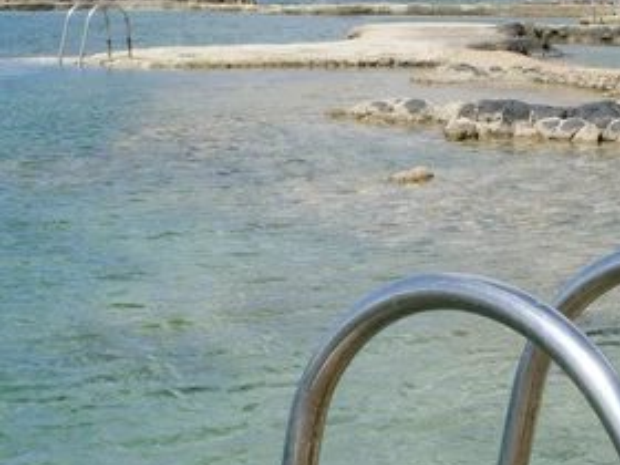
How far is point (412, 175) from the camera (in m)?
12.008
